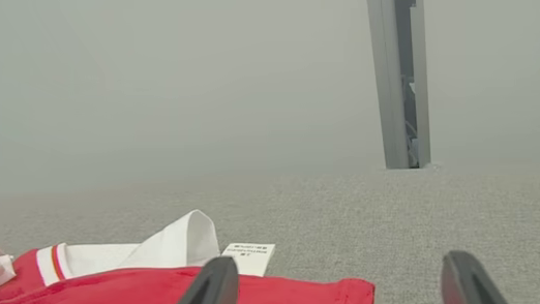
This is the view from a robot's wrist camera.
> Okay, the surface at <31, 147> versus the surface at <495, 95>: which one's closer to the camera? Tell me briefly.
Looks like the surface at <495, 95>.
> Okay, the surface at <299, 55> versus the surface at <66, 121>: which one's closer to the camera? Tell me briefly.
Looks like the surface at <299, 55>.
> Okay, the surface at <359, 97> versus the surface at <2, 177>: which one's closer to the camera? Tell me briefly.
Looks like the surface at <359, 97>.
> Could you estimate how far the surface at <261, 86> is from the camera? A rough figure will do. Tell me briefly.
79 centimeters, roughly.
> Distance, the surface at <2, 177> to the surface at <495, 95>? A rough figure will do. Tell me briefly.
About 88 centimeters, straight-line.
